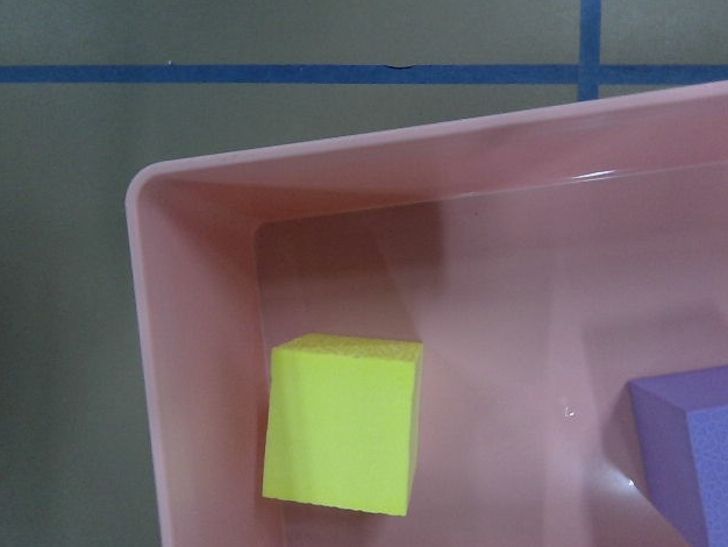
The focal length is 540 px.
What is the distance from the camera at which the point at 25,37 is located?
31.3cm

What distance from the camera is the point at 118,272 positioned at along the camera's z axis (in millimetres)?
304

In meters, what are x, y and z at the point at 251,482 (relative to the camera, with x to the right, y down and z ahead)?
(-0.055, 0.102, 0.262)

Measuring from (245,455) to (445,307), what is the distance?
122 mm

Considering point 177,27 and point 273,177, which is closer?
point 273,177

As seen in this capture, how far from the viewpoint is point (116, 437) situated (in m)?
0.304

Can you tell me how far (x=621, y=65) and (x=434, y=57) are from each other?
0.306 feet

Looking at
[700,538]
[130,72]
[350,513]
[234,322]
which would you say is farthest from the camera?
[130,72]

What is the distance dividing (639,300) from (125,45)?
0.309m

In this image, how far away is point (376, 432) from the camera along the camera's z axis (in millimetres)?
222

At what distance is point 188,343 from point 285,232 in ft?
0.295

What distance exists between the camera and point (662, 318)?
26.1 centimetres

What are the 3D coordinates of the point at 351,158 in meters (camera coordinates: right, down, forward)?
(-0.004, -0.042, 0.195)

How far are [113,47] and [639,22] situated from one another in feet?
0.926

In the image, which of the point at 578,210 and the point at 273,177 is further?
the point at 578,210

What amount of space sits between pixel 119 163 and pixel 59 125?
0.044 metres

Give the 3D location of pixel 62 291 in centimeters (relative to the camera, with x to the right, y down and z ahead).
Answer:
(-17.3, 1.0, 30.9)

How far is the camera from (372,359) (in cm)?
22.3

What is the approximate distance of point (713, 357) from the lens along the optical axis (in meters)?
0.258

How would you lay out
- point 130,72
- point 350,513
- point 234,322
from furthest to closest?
point 130,72 → point 350,513 → point 234,322

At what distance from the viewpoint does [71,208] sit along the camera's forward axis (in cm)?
30.9

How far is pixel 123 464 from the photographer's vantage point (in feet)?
0.997
